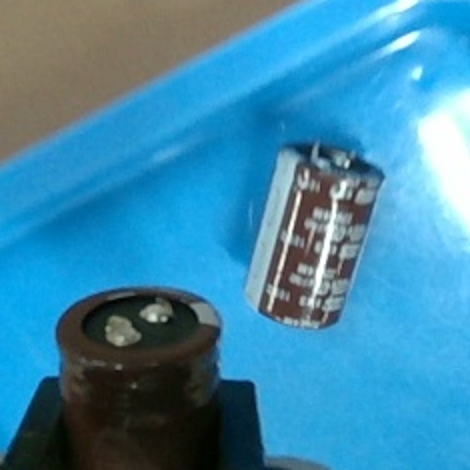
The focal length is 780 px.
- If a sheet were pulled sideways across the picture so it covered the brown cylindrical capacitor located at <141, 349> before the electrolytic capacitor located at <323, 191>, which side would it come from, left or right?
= left
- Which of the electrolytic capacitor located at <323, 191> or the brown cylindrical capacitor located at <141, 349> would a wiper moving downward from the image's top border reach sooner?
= the electrolytic capacitor
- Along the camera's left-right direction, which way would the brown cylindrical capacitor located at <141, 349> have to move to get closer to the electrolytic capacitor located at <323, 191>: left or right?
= right
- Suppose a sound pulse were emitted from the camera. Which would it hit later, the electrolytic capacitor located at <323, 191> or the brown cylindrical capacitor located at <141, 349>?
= the electrolytic capacitor
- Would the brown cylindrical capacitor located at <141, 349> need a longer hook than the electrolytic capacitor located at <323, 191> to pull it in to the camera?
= no
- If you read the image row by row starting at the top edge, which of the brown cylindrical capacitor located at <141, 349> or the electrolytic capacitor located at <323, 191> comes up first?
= the electrolytic capacitor
